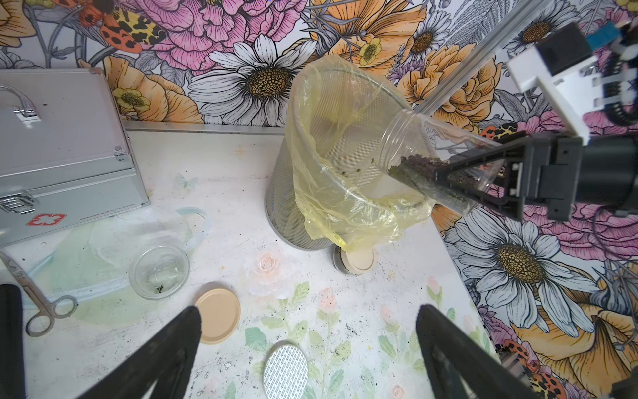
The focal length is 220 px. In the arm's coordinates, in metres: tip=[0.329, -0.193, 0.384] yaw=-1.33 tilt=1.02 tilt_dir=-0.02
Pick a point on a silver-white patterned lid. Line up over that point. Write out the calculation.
Silver-white patterned lid: at (286, 364)
Going straight down, the gripper lands at: (233, 323)
Error right in the image ≈ 0.100 m
Error up in the image ≈ -0.061 m
Image right, in the arm's axes = (cos(yaw), sin(yaw)) = (cos(-1.33), sin(-1.33)) = (0.238, -0.971)
Image up, in the arm's axes = (-sin(yaw), cos(yaw)) = (0.971, 0.238)
Move = error right × image right + error up × image up = 0.100 × (0.238, -0.971) + (-0.061) × (0.971, 0.238) = (-0.035, -0.112) m
New position = tip + move = (0.329, -0.193) + (-0.035, -0.112) = (0.294, -0.305) m
Length of the move = √((-0.035)² + (-0.112)²) = 0.117 m
Lined up before moving (within 0.02 m)? 0.117 ≥ 0.02, so no
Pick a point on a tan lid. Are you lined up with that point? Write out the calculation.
Tan lid: at (218, 304)
Going straight down, the gripper lands at: (233, 323)
Error right in the image ≈ -0.030 m
Error up in the image ≈ 0.028 m
Image right, in the arm's axes = (cos(yaw), sin(yaw)) = (cos(-1.33), sin(-1.33)) = (0.238, -0.971)
Image up, in the arm's axes = (-sin(yaw), cos(yaw)) = (0.971, 0.238)
Move = error right × image right + error up × image up = -0.030 × (0.238, -0.971) + 0.028 × (0.971, 0.238) = (0.020, 0.036) m
New position = tip + move = (0.329, -0.193) + (0.020, 0.036) = (0.349, -0.157) m
Length of the move = √(0.020² + 0.036²) = 0.041 m
Lined up (within 0.02 m)? 0.041 ≥ 0.02, so no
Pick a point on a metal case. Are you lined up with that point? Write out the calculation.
Metal case: at (69, 175)
Going straight down, the gripper lands at: (233, 323)
Error right in the image ≈ -0.238 m
Error up in the image ≈ 0.156 m
Image right, in the arm's axes = (cos(yaw), sin(yaw)) = (cos(-1.33), sin(-1.33)) = (0.238, -0.971)
Image up, in the arm's axes = (-sin(yaw), cos(yaw)) = (0.971, 0.238)
Move = error right × image right + error up × image up = -0.238 × (0.238, -0.971) + 0.156 × (0.971, 0.238) = (0.095, 0.268) m
New position = tip + move = (0.329, -0.193) + (0.095, 0.268) = (0.424, 0.075) m
Length of the move = √(0.095² + 0.268²) = 0.284 m
Lined up (within 0.02 m)? 0.284 ≥ 0.02, so no
